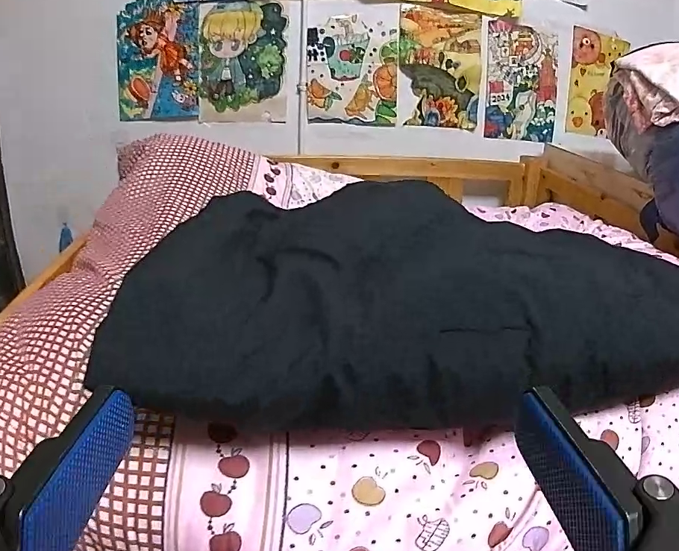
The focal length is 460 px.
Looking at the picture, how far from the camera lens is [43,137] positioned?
118.4cm

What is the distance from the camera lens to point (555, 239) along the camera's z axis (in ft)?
1.14

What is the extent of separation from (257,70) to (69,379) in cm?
110.5

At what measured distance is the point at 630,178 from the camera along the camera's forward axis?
0.92 meters

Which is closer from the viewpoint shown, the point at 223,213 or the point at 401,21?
the point at 223,213

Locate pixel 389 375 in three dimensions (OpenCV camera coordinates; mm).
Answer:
(26, 53, 238)

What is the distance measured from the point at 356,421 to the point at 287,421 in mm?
39

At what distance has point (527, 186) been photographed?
1.29 meters

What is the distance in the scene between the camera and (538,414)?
0.10 metres

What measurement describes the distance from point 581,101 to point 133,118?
55.63 inches

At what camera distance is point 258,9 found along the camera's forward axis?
1.10 m

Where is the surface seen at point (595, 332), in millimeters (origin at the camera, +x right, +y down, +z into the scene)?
(164, 38, 261)

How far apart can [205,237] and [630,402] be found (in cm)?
35.1

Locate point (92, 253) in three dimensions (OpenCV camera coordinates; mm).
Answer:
(-315, -26, 526)

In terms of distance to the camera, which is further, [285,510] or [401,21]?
[401,21]

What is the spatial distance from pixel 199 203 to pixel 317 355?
17.24 inches

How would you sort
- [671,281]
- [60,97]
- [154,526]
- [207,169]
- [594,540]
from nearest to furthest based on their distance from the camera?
1. [594,540]
2. [154,526]
3. [671,281]
4. [207,169]
5. [60,97]

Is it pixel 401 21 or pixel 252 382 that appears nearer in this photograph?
pixel 252 382

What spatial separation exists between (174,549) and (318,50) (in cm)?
123.5

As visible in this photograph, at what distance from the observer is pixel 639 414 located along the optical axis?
11.48 inches

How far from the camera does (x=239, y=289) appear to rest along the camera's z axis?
26.6cm

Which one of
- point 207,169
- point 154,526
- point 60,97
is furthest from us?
point 60,97

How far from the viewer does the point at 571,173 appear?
115.0 cm
